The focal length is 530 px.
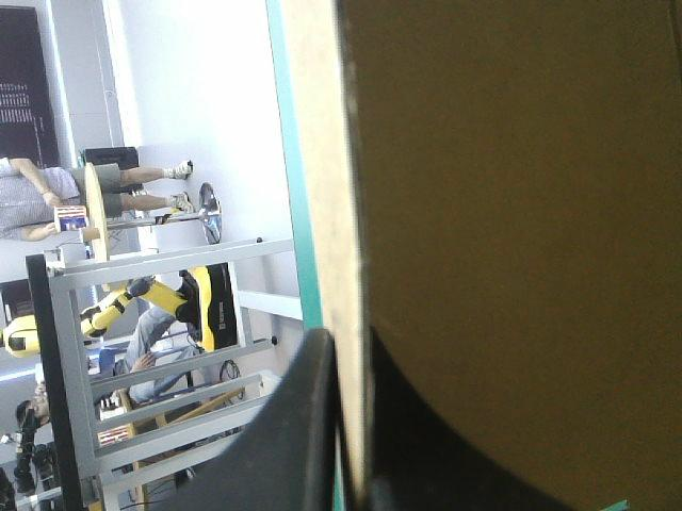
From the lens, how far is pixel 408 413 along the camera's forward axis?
81 millimetres

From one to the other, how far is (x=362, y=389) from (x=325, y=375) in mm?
11

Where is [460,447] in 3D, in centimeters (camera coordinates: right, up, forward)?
(1.7, -2.9, 7.1)

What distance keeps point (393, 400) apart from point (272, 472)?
2.5 cm

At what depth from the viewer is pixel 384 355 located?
102 mm

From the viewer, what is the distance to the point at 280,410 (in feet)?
0.273

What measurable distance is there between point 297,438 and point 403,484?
1.9cm

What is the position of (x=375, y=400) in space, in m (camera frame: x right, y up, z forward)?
(0.006, -0.028, 0.085)

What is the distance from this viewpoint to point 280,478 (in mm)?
65

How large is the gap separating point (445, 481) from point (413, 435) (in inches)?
0.47

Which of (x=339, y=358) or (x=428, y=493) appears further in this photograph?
(x=339, y=358)

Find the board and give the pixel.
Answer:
(512,213)

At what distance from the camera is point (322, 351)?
0.340 feet

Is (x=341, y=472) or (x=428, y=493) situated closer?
(x=428, y=493)

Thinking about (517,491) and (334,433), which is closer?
(517,491)

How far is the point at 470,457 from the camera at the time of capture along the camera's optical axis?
6.9 cm

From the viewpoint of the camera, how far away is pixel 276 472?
2.62 inches

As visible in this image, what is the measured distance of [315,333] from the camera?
0.371 ft
